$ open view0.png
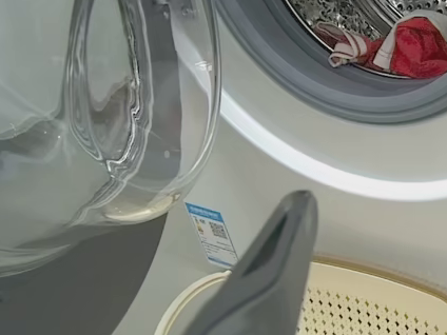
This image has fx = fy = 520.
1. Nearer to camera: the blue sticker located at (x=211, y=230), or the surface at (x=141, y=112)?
surface at (x=141, y=112)
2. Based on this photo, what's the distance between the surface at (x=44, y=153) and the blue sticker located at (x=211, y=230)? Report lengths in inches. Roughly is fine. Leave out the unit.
17
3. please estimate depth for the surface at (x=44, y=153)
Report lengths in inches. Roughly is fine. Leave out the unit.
11
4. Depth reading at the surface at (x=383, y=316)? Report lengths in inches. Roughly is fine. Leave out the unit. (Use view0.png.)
20
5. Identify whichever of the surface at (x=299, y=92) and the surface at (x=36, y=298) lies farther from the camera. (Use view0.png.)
surface at (x=299, y=92)
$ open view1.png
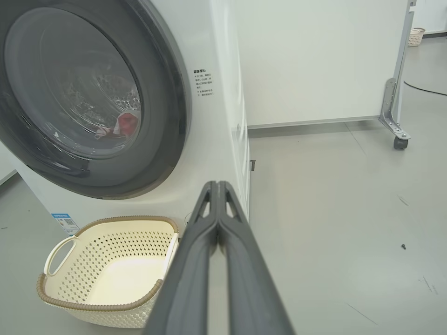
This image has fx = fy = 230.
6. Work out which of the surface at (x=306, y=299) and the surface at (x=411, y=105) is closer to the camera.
surface at (x=306, y=299)
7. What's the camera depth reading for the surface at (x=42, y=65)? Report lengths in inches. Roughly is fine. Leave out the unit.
17
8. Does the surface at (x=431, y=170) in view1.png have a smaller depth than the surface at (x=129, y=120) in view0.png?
no
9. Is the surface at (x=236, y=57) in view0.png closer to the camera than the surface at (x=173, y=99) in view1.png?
no
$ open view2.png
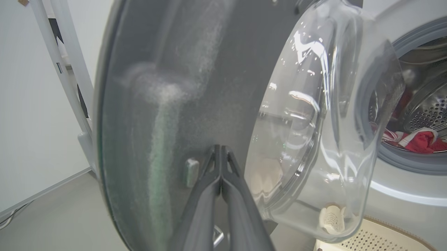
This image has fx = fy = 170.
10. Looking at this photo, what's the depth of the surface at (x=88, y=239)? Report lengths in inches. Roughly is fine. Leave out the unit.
19
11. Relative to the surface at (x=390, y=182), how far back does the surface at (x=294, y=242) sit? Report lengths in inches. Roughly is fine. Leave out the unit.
4
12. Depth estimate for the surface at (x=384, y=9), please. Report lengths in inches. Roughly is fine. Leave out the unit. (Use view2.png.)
11
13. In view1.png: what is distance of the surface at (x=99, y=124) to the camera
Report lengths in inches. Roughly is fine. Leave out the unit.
21
